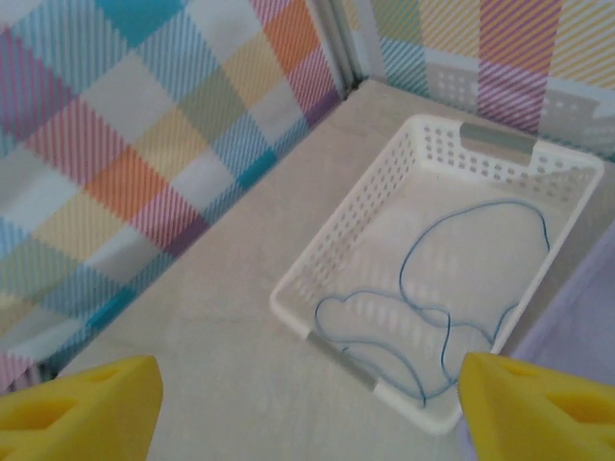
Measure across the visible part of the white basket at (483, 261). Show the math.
Actual size ≈ 21.1 cm
Opposite edges: (348, 195), (527, 304)
Size in pixels = √((527 - 348)² + (304 - 195)²) = 210 px
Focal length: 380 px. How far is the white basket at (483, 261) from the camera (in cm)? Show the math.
Depth = focal length · actual size / size in pixels = 380 · 21.1 / 210 = 38.2 cm
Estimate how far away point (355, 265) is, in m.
0.476
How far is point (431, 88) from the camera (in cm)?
58.6
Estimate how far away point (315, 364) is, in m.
0.432
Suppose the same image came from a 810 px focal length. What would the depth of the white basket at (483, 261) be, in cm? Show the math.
Depth = focal length · actual size / size in pixels = 810 · 21.1 / 210 = 81.4 cm
